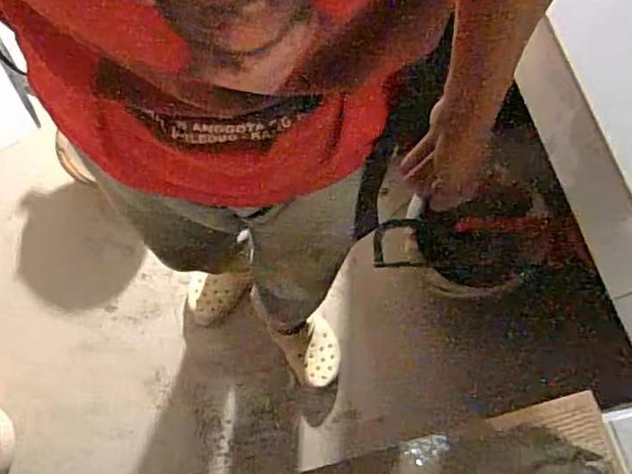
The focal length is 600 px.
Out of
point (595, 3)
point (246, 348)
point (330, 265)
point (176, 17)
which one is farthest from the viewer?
point (246, 348)

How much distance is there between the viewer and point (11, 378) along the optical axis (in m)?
1.273

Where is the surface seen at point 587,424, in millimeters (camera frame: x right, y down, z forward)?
(195, 135, 450)

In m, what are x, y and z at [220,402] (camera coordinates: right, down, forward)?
(-0.208, 0.350, 1.274)

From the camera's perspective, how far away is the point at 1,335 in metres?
1.293

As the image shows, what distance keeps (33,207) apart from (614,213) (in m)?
1.240

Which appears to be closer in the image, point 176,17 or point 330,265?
point 176,17

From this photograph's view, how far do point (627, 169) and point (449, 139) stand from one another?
158 mm

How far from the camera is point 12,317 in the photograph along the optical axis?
4.277 feet

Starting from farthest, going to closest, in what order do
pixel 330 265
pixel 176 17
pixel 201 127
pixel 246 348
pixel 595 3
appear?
pixel 246 348 > pixel 330 265 > pixel 595 3 > pixel 201 127 > pixel 176 17

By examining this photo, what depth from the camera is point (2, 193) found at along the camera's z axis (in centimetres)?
137.5

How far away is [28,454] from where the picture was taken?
1.224 metres

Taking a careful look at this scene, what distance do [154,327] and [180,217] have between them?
30.56 inches

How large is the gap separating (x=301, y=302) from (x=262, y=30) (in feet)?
2.896

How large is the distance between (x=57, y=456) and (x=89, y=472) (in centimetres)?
7.8

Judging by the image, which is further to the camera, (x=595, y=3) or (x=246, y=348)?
(x=246, y=348)

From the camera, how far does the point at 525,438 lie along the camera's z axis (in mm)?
463

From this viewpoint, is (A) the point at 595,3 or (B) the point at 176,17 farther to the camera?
(A) the point at 595,3

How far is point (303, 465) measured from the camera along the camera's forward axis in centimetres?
123.3

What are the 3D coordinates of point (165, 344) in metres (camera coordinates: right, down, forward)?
(-0.334, 0.234, 1.301)

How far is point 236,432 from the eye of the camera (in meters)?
1.251

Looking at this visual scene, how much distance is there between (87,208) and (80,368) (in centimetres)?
36.8

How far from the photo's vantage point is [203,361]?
4.235 ft
